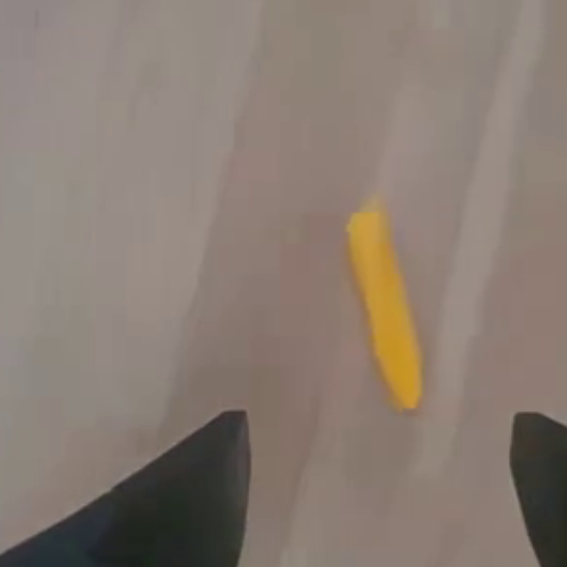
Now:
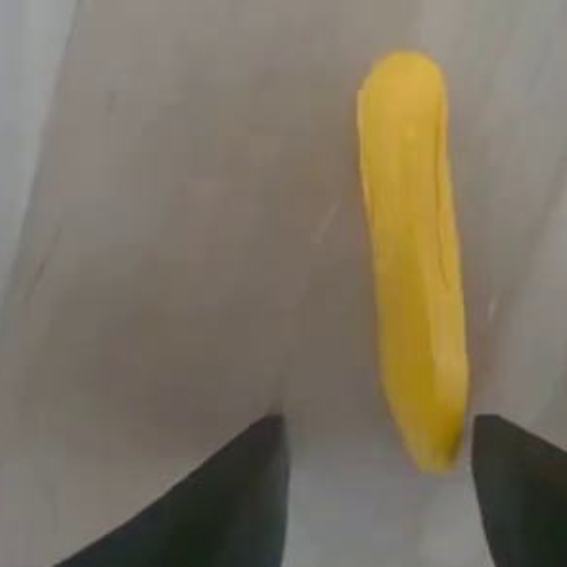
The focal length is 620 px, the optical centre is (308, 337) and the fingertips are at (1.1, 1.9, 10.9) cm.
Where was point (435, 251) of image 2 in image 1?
[393, 297]
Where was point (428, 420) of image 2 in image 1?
[401, 375]
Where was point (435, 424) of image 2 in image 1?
[405, 377]
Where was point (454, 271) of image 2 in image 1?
[404, 302]
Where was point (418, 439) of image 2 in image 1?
[398, 388]
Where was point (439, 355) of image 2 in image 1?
[404, 339]
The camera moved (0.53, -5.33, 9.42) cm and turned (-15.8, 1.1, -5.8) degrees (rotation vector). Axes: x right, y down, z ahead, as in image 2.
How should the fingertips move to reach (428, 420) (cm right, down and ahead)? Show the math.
In image 1: (401, 375)
Lens distortion: small
With the camera's turn undone = (401, 375) rotated by (15.8, -1.1, 5.8) degrees = (395, 211)
Disparity in y = 211 - 420 = -209 px
Pixels from centre = 211 - 337 = -126 px
Depth = (focal length * move down - pixels from centre * move ahead) / disparity = (620 * (-5.33) - (-126) * 9.42) / (-209) = (-3304.6 - (-1186.92)) / (-209) = -2117.68 / (-209) = 10.1 cm
Right of the camera = (x - centre x) * depth / focal length = (428 - 308) * 10.1 / 620 = 2.0 cm
Down from the camera = (y - centre y) * depth / focal length = (420 - 337) * 10.1 / 620 = 1.4 cm
Offset = (right, down, depth) - fingertips = (2.0, 1.4, 10.1) - (1.1, 1.9, 10.9) = (0.9, -0.5, -0.8) cm
Is that point where the fingertips would close? yes
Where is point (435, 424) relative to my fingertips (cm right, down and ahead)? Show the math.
In image 1: (405, 377)
Lens distortion: small
With the camera's turn undone = (405, 377) rotated by (15.8, -1.1, 5.8) degrees = (399, 214)
Disparity in y = 214 - 424 = -210 px
Pixels from centre = 214 - 337 = -123 px
Depth = (focal length * move down - pixels from centre * move ahead) / disparity = (620 * (-5.33) - (-123) * 9.42) / (-210) = (-3304.6 - (-1158.66)) / (-210) = -2145.94 / (-210) = 10.2 cm
Right of the camera = (x - centre x) * depth / focal length = (435 - 308) * 10.2 / 620 = 2.1 cm
Down from the camera = (y - centre y) * depth / focal length = (424 - 337) * 10.2 / 620 = 1.4 cm
Offset = (right, down, depth) - fingertips = (2.1, 1.4, 10.2) - (1.1, 1.9, 10.9) = (1.0, -0.5, -0.7) cm
Is that point where the fingertips would close? yes
